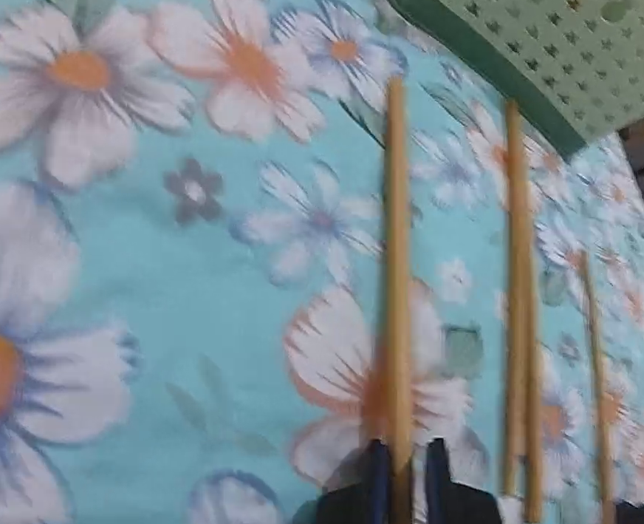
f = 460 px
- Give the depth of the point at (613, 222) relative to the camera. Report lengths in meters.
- 0.317 m
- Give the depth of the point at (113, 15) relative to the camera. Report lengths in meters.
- 0.110 m
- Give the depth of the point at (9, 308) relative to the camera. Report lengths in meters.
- 0.075 m
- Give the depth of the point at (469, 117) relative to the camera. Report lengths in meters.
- 0.218 m
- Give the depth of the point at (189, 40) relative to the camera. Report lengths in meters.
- 0.125 m
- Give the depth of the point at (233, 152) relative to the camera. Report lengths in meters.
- 0.124 m
